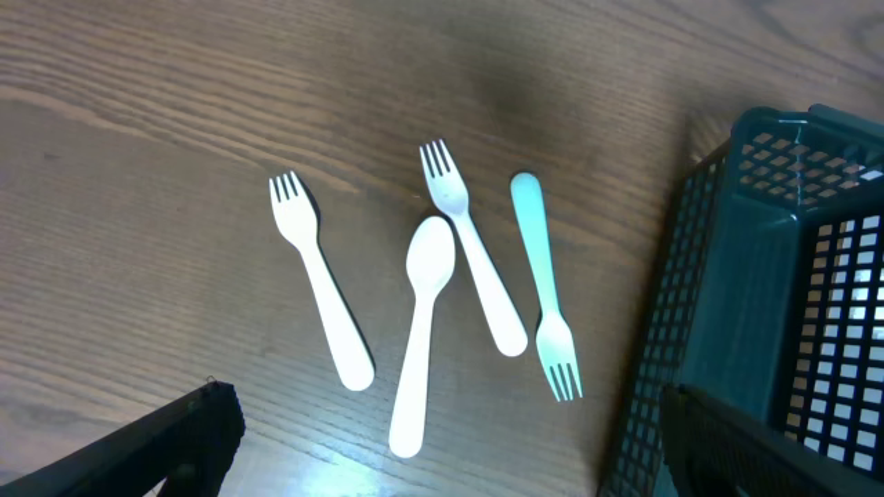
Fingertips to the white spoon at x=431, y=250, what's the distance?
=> 21.9 cm
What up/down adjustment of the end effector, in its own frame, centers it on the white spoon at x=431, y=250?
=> down 6.6 cm
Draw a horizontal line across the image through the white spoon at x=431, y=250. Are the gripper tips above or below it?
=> below
